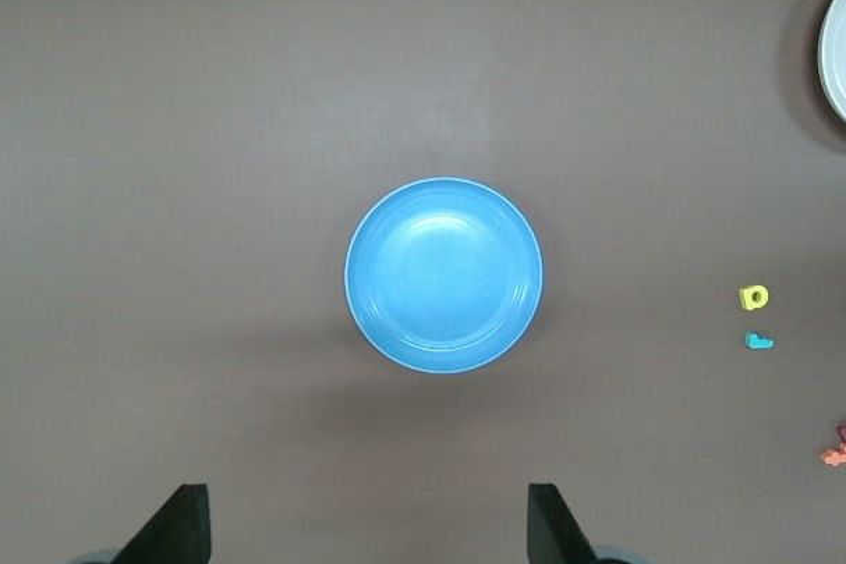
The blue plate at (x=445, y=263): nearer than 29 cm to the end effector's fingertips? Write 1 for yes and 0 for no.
0

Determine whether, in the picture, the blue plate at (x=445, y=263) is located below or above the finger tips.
above

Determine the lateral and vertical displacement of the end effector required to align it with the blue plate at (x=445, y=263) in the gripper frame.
right 5.2 cm, then up 5.6 cm

